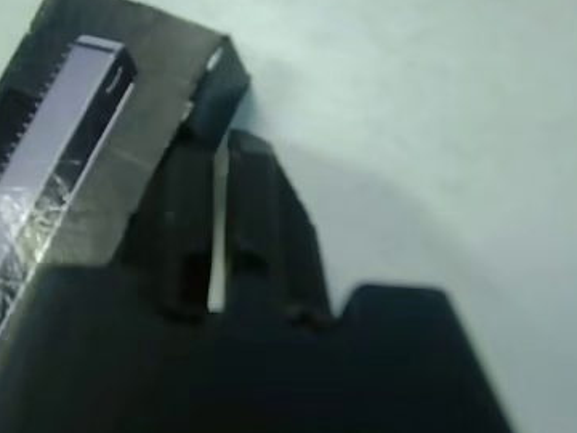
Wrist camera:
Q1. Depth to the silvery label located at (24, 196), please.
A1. approximately 10.0 centimetres

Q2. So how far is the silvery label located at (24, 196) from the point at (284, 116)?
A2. approximately 6.9 centimetres

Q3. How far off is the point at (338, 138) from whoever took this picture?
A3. approximately 12.5 centimetres

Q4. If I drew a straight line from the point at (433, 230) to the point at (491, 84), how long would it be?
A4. approximately 3.8 centimetres

